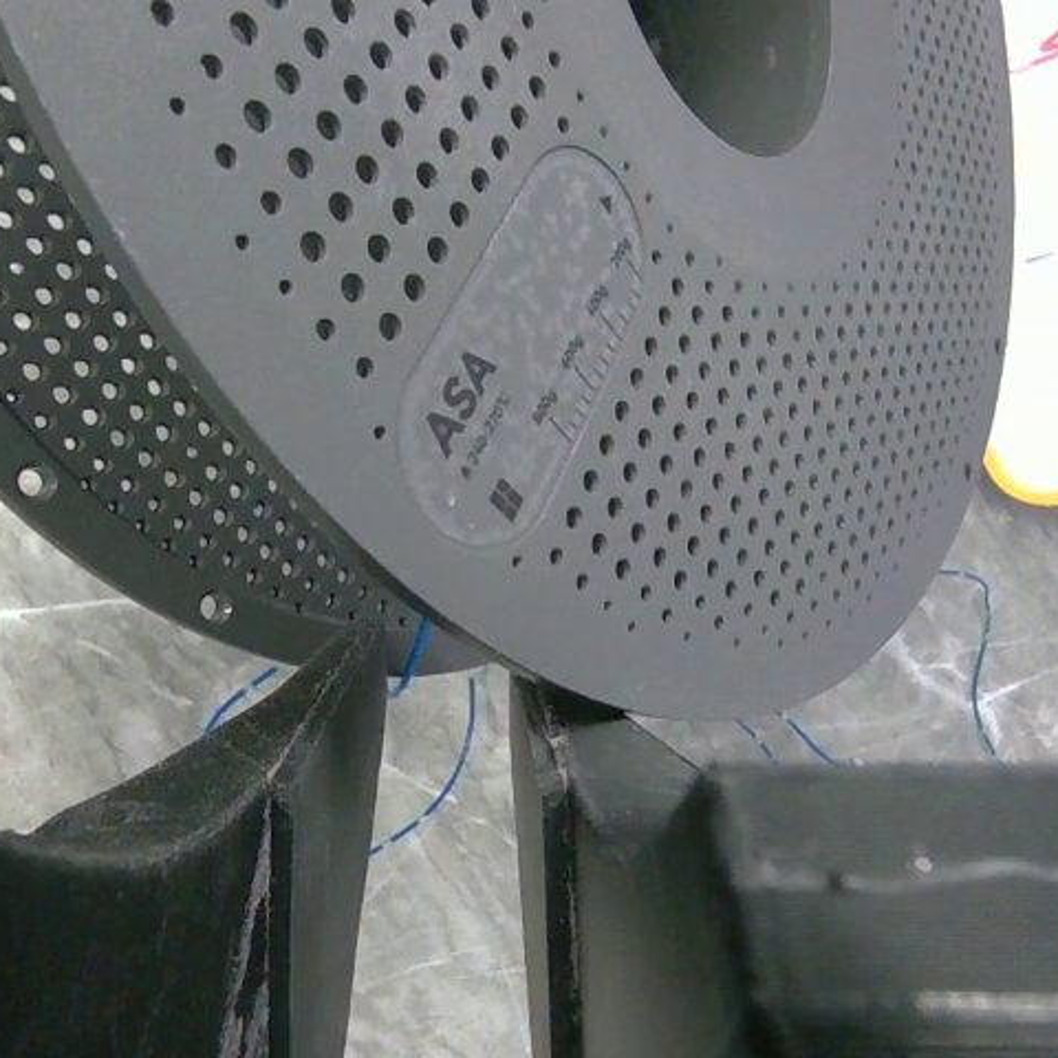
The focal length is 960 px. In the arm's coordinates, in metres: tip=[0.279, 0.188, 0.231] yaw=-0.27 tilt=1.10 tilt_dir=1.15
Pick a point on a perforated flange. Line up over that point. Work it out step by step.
Perforated flange: pixel (36, 369)
Going straight down, the gripper lands at: (447, 644)
Offset right in the picture ≈ -0.060 m
Offset up in the picture ≈ 0.032 m
Picture right, in the arm's axes = (cos(yaw), sin(yaw)) = (cos(-0.27), sin(-0.27)) = (0.964, -0.267)
Picture up, in the arm's axes = (-sin(yaw), cos(yaw)) = (0.267, 0.964)
Move = offset right * picture right + offset up * picture up = -0.060 * (0.964, -0.267) + 0.032 * (0.267, 0.964) = (-0.049, 0.047) m
Target = tip + move = (0.279, 0.188) + (-0.049, 0.047) = (0.230, 0.235) m
Length of the move = sqrt((-0.049)^2 + 0.047^2) = 0.068 m
Lined up already (within 0.02 m)? 0.068 >= 0.02, so no
